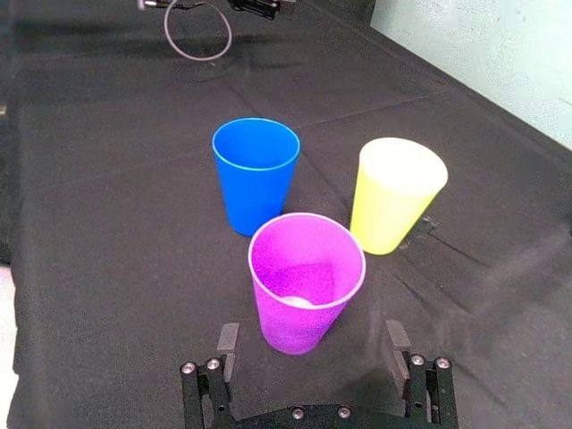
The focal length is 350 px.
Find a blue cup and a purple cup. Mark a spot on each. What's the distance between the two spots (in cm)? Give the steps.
Blue cup: at (256, 149), depth ≈ 29.2 cm
Purple cup: at (307, 261), depth ≈ 23.8 cm
Gap in the image plane ≈ 9.5 cm
Depth gap = 29.2 - 23.8 = 5.4 cm
Straight-line distance = √(gap in the image plane² + depth gap²) = √(9.5² + 5.4²) = 10.9 cm
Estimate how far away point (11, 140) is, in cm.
35.5
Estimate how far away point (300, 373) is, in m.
0.230
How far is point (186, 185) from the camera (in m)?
0.336
